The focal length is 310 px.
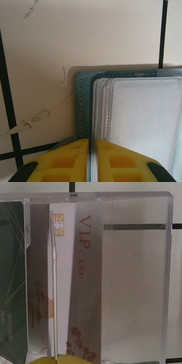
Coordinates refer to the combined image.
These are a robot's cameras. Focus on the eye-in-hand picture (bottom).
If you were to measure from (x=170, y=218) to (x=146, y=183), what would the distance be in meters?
0.030

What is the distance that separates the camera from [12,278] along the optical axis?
14.9 cm

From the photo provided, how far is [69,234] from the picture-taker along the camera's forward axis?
149 mm

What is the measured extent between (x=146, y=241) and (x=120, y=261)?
0.023 meters

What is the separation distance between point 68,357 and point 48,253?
69 millimetres

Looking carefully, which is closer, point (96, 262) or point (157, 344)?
point (96, 262)

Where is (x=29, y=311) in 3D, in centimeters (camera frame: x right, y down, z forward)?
(-3.0, 1.9, 15.0)

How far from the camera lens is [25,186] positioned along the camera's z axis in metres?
0.185

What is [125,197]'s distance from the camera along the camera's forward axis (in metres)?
0.205

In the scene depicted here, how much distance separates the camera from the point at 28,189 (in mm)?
186

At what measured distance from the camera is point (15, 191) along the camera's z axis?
184 mm

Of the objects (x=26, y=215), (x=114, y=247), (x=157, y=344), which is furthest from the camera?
(x=157, y=344)

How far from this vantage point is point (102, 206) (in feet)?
0.462

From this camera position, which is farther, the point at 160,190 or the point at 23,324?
the point at 160,190

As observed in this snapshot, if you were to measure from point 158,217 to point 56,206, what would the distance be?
91mm

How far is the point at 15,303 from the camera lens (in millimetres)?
152

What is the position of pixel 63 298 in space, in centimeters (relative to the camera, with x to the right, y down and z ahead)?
(-1.4, 1.3, 15.4)

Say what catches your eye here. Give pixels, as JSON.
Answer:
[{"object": "clear plastic tray", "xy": [148, 295]}]
